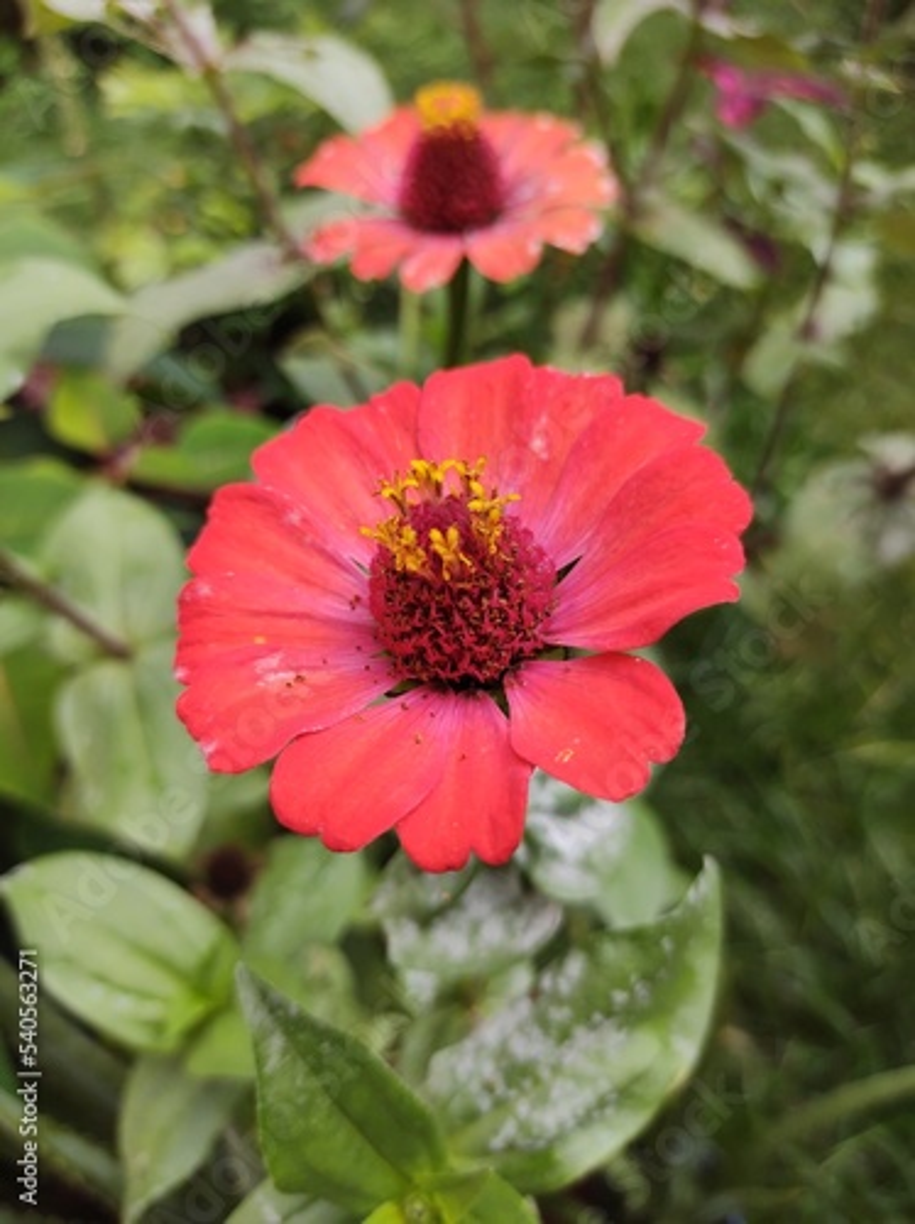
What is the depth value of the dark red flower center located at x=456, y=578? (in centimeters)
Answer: 22.6 cm
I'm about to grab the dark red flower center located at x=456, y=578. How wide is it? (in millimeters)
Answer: 22 mm
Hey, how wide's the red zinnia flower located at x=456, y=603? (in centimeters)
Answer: 6.9 cm
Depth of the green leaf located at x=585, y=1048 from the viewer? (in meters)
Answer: 0.224 m
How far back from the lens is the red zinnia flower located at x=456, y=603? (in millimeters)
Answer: 223 mm
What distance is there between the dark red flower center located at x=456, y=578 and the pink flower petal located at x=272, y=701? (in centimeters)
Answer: 2.8 cm
